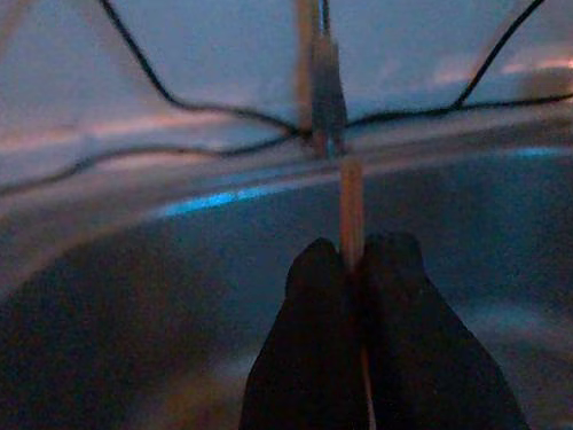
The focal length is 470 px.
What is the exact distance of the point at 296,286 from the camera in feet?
0.26

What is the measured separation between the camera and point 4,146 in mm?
385

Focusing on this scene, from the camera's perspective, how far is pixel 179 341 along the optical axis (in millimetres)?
358

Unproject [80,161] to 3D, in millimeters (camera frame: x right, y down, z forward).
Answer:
(-170, -44, 396)

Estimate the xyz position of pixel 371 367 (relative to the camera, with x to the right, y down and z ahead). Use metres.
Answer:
(0.013, 0.024, 0.071)

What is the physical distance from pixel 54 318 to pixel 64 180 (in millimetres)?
150

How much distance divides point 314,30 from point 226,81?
8.6cm

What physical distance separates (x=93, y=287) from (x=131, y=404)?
0.09 metres

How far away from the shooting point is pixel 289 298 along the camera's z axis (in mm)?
77

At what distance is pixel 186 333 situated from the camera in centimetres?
35.9

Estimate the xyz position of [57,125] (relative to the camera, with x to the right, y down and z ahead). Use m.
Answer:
(-0.185, -0.072, 0.388)

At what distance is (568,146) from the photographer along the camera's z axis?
0.35 metres

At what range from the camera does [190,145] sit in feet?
1.32

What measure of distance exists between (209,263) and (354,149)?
0.494ft

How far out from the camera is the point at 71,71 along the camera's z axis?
0.37 metres

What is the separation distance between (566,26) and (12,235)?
51.3cm

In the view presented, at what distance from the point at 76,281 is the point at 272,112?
0.21m

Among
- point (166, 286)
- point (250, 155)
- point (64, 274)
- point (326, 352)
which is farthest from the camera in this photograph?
point (250, 155)

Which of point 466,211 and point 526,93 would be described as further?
point 526,93

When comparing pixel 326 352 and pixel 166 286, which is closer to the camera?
pixel 326 352

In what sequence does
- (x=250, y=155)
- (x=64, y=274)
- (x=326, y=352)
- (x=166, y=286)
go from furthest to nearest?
(x=250, y=155)
(x=166, y=286)
(x=64, y=274)
(x=326, y=352)

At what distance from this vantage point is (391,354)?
65 millimetres
